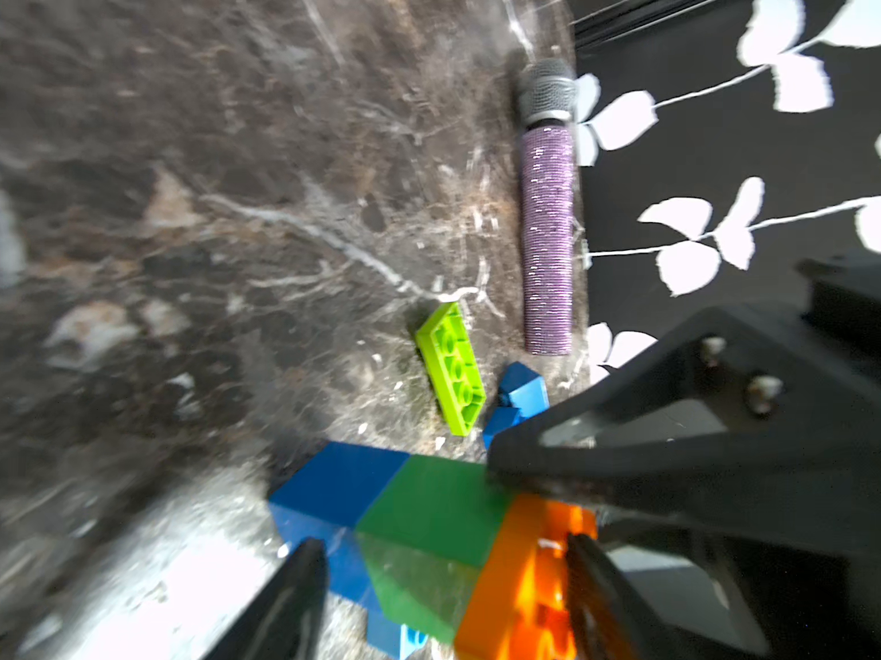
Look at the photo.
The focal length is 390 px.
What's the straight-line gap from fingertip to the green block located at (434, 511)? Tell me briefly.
0.9 centimeters.
